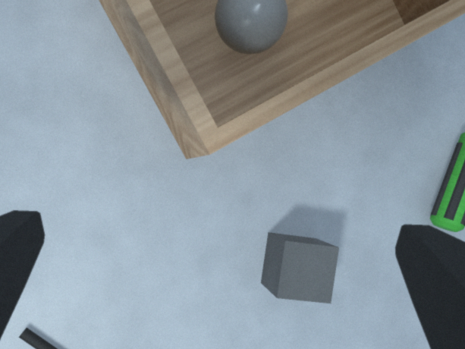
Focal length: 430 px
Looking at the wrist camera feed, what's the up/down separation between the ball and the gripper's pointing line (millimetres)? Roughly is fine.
up by 31
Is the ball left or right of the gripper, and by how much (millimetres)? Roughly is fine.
right by 13
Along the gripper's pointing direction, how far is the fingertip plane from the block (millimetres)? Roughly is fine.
88
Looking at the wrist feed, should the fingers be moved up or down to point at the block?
down
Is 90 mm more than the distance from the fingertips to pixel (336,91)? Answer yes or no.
No.
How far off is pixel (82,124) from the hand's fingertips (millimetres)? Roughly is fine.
155
